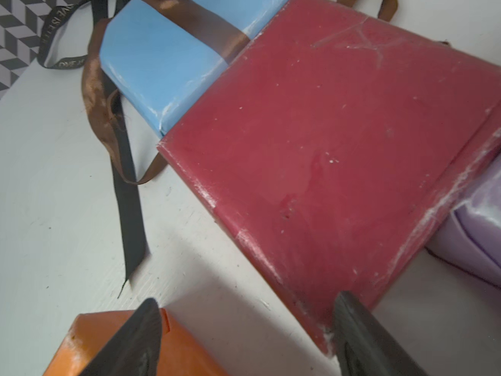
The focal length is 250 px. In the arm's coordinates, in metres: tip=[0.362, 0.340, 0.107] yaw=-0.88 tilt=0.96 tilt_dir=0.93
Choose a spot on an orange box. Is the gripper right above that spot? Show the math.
Orange box: at (195, 355)
Spot straight below the gripper: (279, 304)
Offset right in the image ~ -0.053 m
Offset up in the image ~ -0.028 m
Image right, in the arm's axes = (cos(yaw), sin(yaw)) = (cos(-0.88), sin(-0.88)) = (0.637, -0.771)
Image up, in the arm's axes = (-sin(yaw), cos(yaw)) = (0.771, 0.637)
Move = offset right * image right + offset up * image up = -0.053 * (0.637, -0.771) + (-0.028) * (0.771, 0.637) = (-0.055, 0.023) m
Target = tip + move = (0.362, 0.340) + (-0.055, 0.023) = (0.307, 0.363) m
Distance to move = sqrt((-0.055)**2 + 0.023**2) = 0.060 m
Lined up (within 0.02 m)? 0.060 >= 0.02, so no
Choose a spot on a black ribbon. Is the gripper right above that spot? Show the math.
Black ribbon: at (128, 201)
Spot straight below the gripper: (279, 304)
Offset right in the image ~ -0.141 m
Offset up in the image ~ 0.081 m
Image right, in the arm's axes = (cos(yaw), sin(yaw)) = (cos(-0.88), sin(-0.88)) = (0.637, -0.771)
Image up, in the arm's axes = (-sin(yaw), cos(yaw)) = (0.771, 0.637)
Move = offset right * image right + offset up * image up = -0.141 * (0.637, -0.771) + 0.081 * (0.771, 0.637) = (-0.027, 0.160) m
Target = tip + move = (0.362, 0.340) + (-0.027, 0.160) = (0.335, 0.500) m
Distance to move = sqrt((-0.027)**2 + 0.160**2) = 0.162 m
Lined up (within 0.02 m)? 0.162 >= 0.02, so no
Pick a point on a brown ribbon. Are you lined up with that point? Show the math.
Brown ribbon: at (195, 22)
Spot straight below the gripper: (279, 304)
Offset right in the image ~ -0.035 m
Offset up in the image ~ 0.173 m
Image right, in the arm's axes = (cos(yaw), sin(yaw)) = (cos(-0.88), sin(-0.88)) = (0.637, -0.771)
Image up, in the arm's axes = (-sin(yaw), cos(yaw)) = (0.771, 0.637)
Move = offset right * image right + offset up * image up = -0.035 * (0.637, -0.771) + 0.173 * (0.771, 0.637) = (0.111, 0.137) m
Target = tip + move = (0.362, 0.340) + (0.111, 0.137) = (0.473, 0.477) m
Distance to move = sqrt(0.111**2 + 0.137**2) = 0.176 m
Lined up (within 0.02 m)? 0.176 >= 0.02, so no
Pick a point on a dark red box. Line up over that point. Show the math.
Dark red box: at (341, 146)
Spot straight below the gripper: (279, 304)
Offset right in the image ~ 0.047 m
Offset up in the image ~ 0.065 m
Image right, in the arm's axes = (cos(yaw), sin(yaw)) = (cos(-0.88), sin(-0.88)) = (0.637, -0.771)
Image up, in the arm's axes = (-sin(yaw), cos(yaw)) = (0.771, 0.637)
Move = offset right * image right + offset up * image up = 0.047 * (0.637, -0.771) + 0.065 * (0.771, 0.637) = (0.080, 0.005) m
Target = tip + move = (0.362, 0.340) + (0.080, 0.005) = (0.442, 0.345) m
Distance to move = sqrt(0.080**2 + 0.005**2) = 0.080 m
Lined up already (within 0.02 m)? 0.080 >= 0.02, so no
